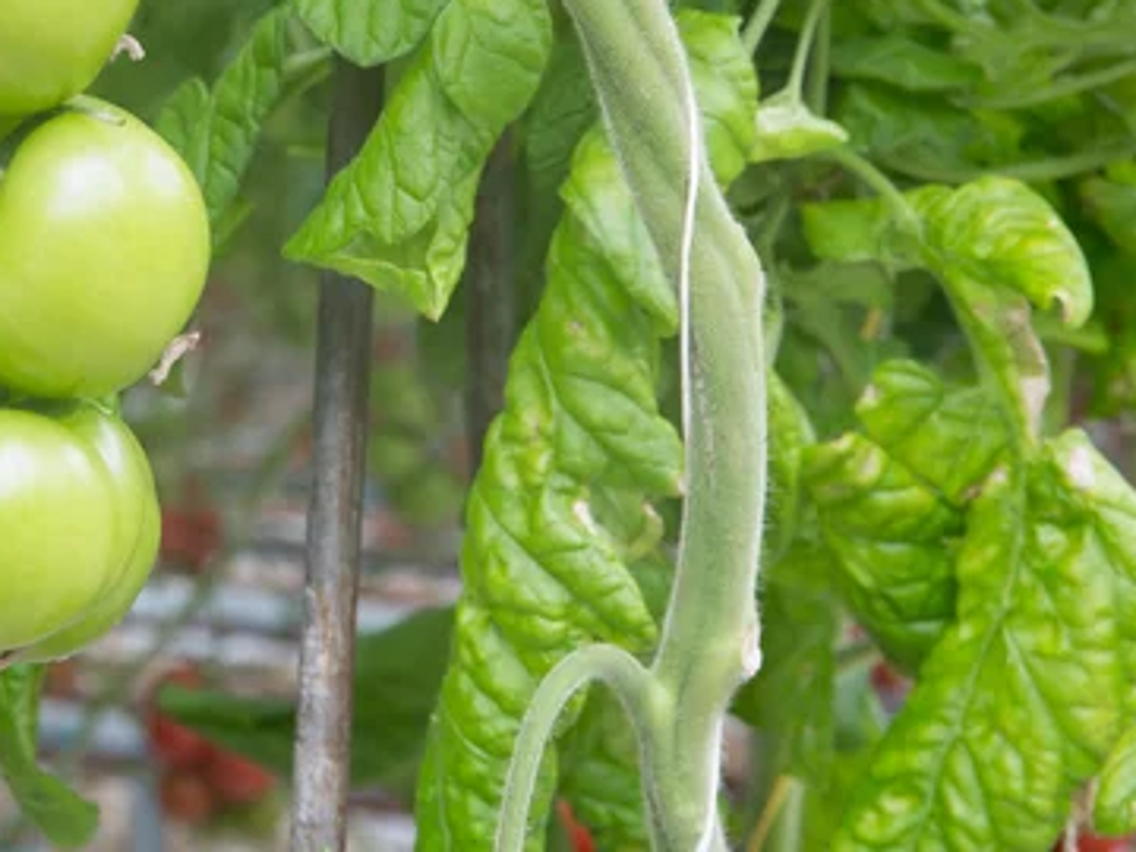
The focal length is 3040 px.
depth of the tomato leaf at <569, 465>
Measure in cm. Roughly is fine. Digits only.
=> 76
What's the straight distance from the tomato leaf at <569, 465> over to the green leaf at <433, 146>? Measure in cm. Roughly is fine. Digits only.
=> 9
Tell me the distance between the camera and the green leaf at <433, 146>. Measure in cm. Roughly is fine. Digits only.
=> 75
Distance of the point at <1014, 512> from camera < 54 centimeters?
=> No
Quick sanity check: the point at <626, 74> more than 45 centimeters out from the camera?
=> Yes
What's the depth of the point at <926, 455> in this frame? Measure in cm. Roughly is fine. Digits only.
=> 80
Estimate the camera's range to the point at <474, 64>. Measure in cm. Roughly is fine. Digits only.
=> 75
